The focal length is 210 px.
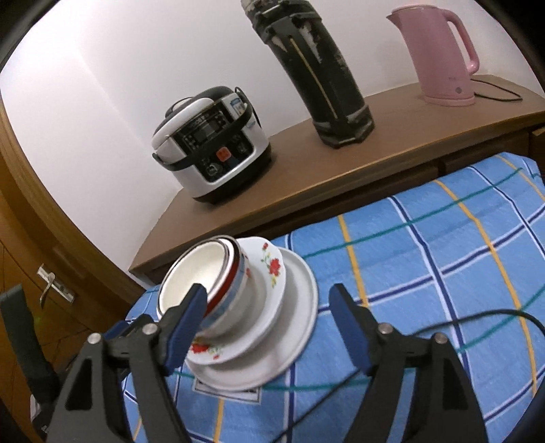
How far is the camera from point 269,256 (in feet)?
0.806

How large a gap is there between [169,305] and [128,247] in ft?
1.333

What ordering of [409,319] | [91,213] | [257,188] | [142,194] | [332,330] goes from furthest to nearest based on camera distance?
1. [142,194]
2. [91,213]
3. [257,188]
4. [332,330]
5. [409,319]

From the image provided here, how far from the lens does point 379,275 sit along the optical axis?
0.186 m

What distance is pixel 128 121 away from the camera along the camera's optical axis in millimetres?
564

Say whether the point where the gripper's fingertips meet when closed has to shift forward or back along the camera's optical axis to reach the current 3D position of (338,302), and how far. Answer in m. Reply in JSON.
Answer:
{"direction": "back", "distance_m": 0.029}

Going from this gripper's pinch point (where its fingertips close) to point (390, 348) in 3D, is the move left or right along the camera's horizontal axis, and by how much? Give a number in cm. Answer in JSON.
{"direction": "right", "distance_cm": 4.5}

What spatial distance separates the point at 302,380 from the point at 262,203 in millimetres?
246

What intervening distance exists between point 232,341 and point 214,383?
0.060 meters

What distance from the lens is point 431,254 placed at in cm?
16.3

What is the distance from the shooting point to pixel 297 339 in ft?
0.604

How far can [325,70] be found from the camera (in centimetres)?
23.0

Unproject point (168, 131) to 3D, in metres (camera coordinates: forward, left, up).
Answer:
(0.299, 0.168, 0.173)

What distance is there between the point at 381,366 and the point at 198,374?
0.226 meters

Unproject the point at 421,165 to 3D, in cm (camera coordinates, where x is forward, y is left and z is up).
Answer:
(23.4, -23.0, 10.0)

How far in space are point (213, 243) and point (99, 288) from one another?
454mm

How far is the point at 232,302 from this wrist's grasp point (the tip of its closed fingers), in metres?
0.065

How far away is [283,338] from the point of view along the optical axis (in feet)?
0.637

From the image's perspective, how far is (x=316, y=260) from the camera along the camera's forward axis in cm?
24.5

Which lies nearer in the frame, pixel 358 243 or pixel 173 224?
pixel 358 243

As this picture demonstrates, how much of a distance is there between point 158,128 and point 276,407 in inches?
17.62

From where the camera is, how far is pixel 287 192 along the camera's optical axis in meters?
0.302

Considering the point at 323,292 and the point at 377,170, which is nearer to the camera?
the point at 323,292

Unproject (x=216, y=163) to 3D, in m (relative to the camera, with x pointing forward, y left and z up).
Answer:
(0.345, 0.087, 0.120)

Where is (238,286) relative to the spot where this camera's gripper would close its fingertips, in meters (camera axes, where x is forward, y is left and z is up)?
(0.055, 0.026, -0.012)

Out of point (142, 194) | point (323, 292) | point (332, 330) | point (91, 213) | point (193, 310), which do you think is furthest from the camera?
point (142, 194)

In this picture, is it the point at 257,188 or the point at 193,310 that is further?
the point at 257,188
